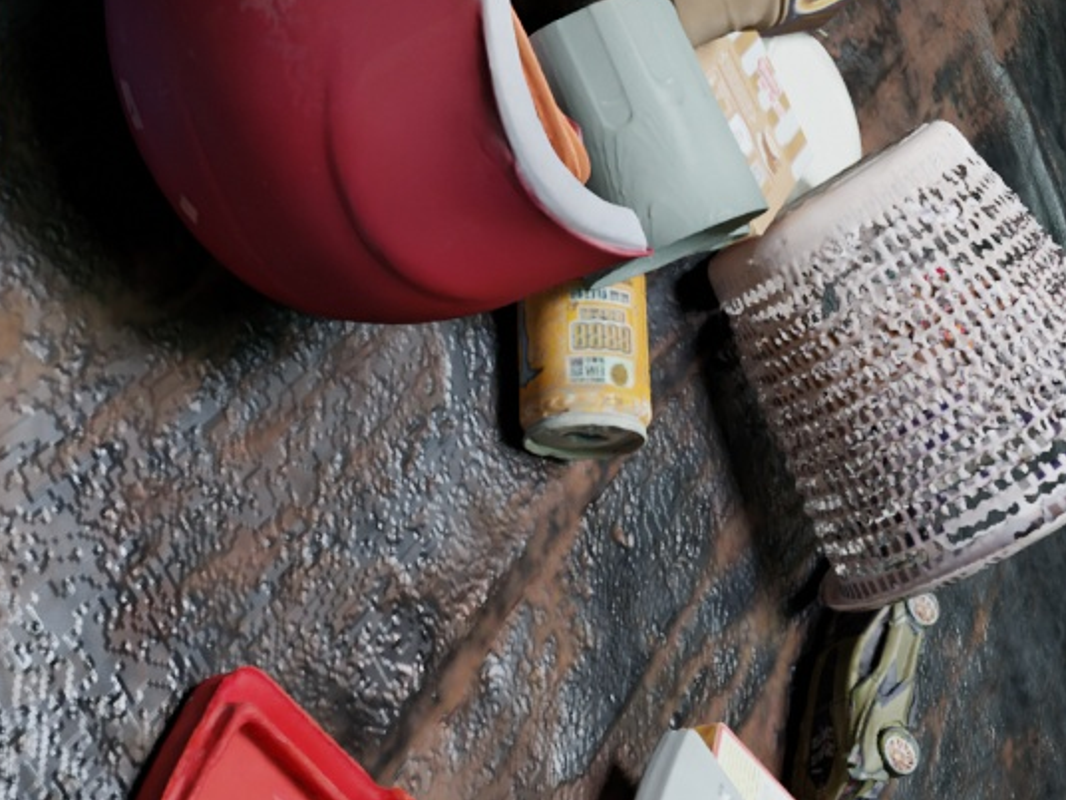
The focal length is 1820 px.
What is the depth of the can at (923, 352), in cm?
111.1
